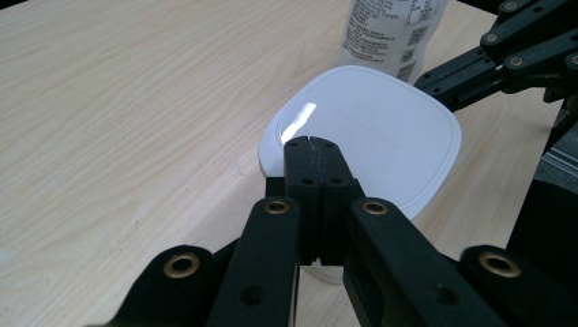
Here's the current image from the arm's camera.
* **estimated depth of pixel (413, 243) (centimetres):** 6.3
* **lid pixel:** (387, 128)
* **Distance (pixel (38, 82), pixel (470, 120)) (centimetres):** 44.5
